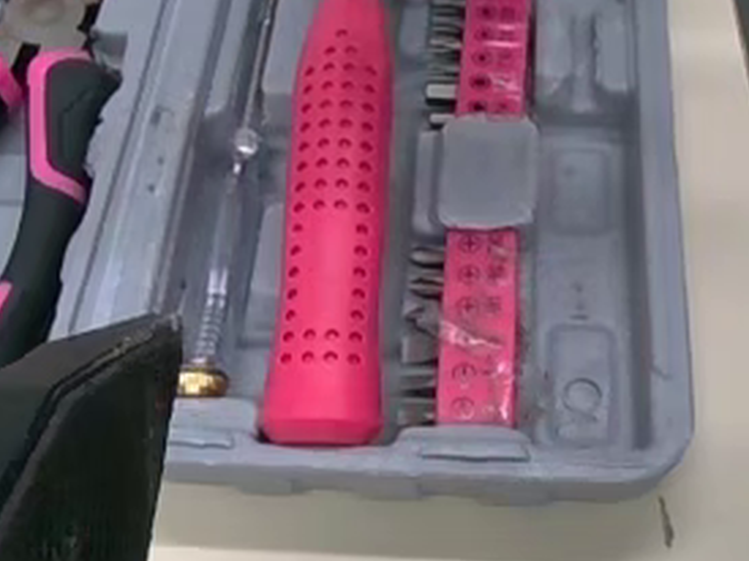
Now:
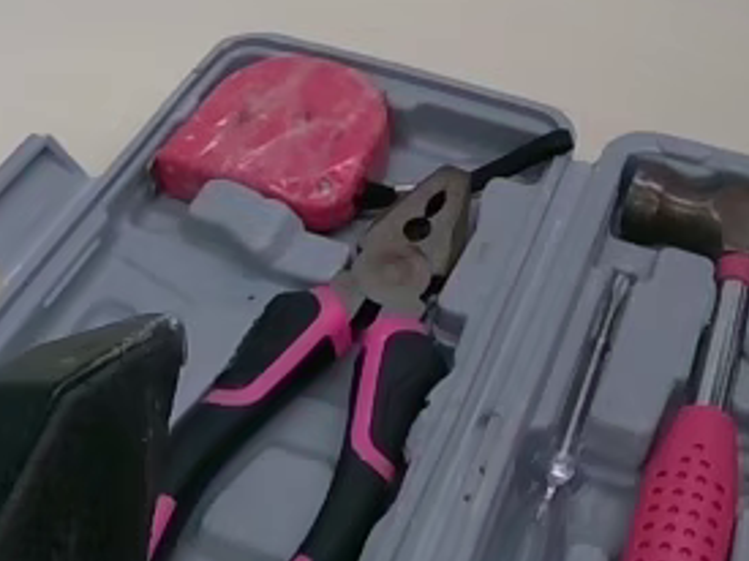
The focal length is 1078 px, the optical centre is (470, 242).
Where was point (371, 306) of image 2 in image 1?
[29, 48]
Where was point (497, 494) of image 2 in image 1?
[180, 177]
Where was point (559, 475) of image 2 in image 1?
[244, 150]
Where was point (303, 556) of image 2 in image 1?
[4, 283]
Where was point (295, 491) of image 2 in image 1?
out of view
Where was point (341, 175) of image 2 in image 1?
out of view
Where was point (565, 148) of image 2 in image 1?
out of view
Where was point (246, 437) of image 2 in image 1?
out of view
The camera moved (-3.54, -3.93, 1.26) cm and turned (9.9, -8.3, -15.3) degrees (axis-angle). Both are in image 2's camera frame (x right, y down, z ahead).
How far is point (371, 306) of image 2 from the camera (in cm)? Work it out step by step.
In image 1: (29, 48)
Lens distortion: small
Without the rotation = (29, 48) rotated by (-9.9, 8.3, 15.3) degrees = (246, 157)
Shift in y = 157 - 306 = -149 px
Pixels from centre = 157 - 242 = -85 px
Depth = (focal length × move down - pixels from centre × move ahead) / shift = (1078 × (-3.93) - (-85) × 1.26) / (-149) = (-4236.54 - (-107.1)) / (-149) = -4129.44 / (-149) = 27.7 cm
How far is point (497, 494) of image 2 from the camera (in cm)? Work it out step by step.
In image 1: (180, 177)
Lens distortion: small
Without the rotation = (180, 177) rotated by (-9.9, 8.3, 15.3) degrees = (343, 309)
Shift in y = 309 - 494 = -185 px
Pixels from centre = 309 - 242 = 67 px
Depth = (focal length × move down - pixels from centre × move ahead) / shift = (1078 × (-3.93) - 67 × 1.26) / (-185) = (-4236.54 - 84.42) / (-185) = -4320.96 / (-185) = 23.4 cm
